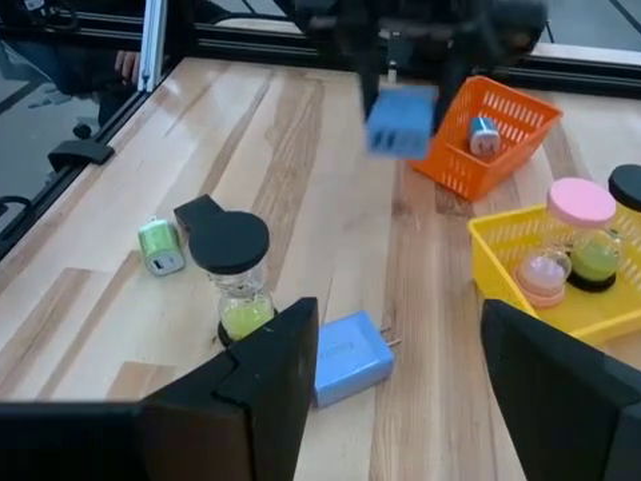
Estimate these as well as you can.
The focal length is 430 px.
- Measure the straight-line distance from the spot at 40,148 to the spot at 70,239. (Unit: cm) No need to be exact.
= 179
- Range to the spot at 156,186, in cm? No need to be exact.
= 45
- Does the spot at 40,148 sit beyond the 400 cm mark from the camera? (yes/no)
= no
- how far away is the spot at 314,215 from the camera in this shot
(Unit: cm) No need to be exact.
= 42
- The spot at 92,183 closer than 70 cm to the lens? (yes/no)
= yes
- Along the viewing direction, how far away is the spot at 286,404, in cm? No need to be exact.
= 8
